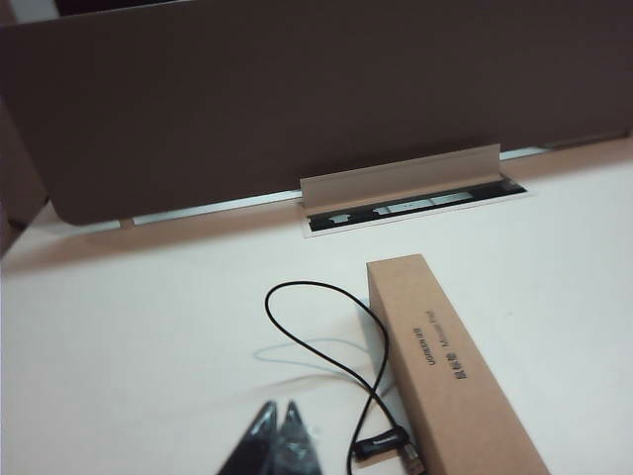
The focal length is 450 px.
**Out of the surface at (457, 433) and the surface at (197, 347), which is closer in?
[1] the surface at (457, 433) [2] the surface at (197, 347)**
1

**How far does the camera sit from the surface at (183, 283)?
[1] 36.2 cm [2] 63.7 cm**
2

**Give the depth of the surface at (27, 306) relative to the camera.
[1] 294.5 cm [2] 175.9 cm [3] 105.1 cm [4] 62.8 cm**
4

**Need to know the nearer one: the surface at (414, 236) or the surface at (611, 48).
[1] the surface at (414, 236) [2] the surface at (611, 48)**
1

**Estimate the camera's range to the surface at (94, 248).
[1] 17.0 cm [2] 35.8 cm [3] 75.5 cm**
3

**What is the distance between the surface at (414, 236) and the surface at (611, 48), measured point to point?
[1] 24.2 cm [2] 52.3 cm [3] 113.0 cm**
2

